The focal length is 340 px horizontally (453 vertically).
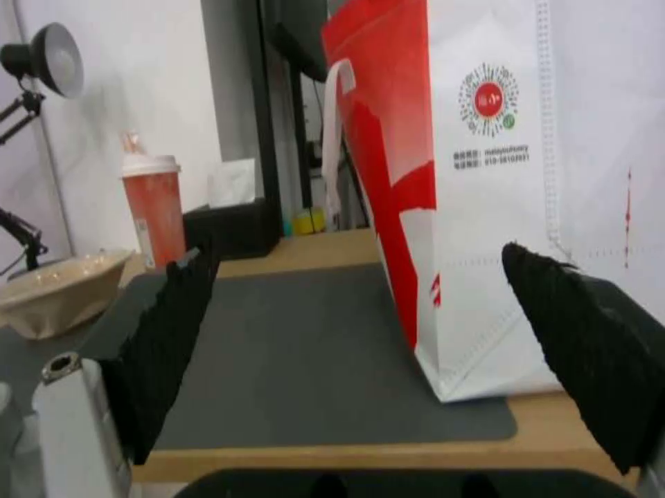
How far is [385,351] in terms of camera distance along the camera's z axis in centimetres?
39.8

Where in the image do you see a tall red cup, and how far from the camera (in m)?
(153, 210), 0.500 m

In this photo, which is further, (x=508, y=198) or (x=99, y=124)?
(x=99, y=124)

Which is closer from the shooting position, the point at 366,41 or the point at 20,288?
the point at 366,41

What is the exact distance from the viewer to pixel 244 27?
1.12 metres

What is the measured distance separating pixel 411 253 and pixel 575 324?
0.22 meters

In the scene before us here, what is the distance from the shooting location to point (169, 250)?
1.716 ft

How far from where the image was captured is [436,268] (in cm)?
29.6

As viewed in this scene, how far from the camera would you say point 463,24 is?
26.7 centimetres

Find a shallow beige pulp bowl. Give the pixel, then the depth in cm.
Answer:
[59,291], 50.7 cm

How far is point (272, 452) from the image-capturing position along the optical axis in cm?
28.6

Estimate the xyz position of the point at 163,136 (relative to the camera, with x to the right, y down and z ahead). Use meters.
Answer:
(-0.485, -0.242, 0.959)

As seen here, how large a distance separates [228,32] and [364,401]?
0.99m

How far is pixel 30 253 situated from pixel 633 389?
3.782 ft

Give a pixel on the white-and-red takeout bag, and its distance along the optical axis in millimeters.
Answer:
(499,187), 274 millimeters

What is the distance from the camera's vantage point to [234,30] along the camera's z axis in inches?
41.65

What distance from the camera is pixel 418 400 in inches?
12.62

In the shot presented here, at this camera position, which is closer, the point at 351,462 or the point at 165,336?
the point at 165,336

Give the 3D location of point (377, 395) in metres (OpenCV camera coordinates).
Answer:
(0.045, 0.111, 0.334)

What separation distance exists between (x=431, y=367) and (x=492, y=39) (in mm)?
220
